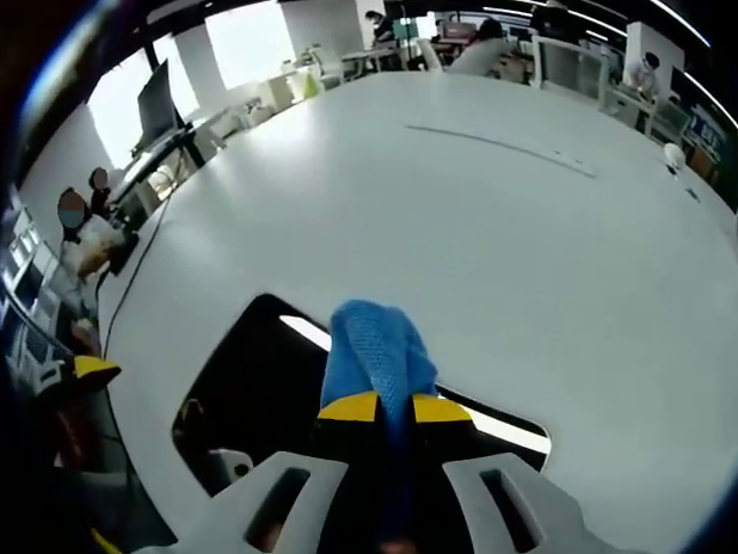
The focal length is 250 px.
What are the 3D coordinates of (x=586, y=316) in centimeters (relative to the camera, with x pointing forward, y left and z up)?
(12.9, -15.6, -2.8)

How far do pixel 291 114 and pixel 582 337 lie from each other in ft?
2.389

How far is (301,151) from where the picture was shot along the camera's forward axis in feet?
1.162

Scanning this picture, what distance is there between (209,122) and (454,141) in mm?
2038

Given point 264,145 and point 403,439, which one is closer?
point 403,439

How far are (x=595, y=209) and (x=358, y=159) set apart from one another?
0.957 ft

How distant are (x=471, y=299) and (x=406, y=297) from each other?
4.4cm

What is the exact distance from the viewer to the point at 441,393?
4.89 inches

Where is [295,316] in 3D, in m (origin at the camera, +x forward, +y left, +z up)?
(0.174, 0.053, -0.028)

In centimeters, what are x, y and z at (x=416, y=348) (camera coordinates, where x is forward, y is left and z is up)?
(12.0, -2.3, -3.5)

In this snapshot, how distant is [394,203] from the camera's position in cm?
23.0

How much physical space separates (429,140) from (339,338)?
0.296 metres

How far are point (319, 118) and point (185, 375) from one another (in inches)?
20.18

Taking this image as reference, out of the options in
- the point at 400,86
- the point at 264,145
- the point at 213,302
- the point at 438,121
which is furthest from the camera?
the point at 400,86

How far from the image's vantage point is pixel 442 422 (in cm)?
7.7

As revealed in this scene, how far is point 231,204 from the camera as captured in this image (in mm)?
304

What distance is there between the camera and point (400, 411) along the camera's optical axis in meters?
0.094

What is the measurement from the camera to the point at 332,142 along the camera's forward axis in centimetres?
35.0

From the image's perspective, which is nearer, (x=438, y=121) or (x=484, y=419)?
(x=484, y=419)

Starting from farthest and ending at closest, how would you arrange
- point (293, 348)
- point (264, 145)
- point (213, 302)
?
point (264, 145)
point (213, 302)
point (293, 348)

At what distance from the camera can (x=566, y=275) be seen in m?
0.152

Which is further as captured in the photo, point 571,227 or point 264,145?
point 264,145

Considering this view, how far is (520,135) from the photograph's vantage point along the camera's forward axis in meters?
0.291
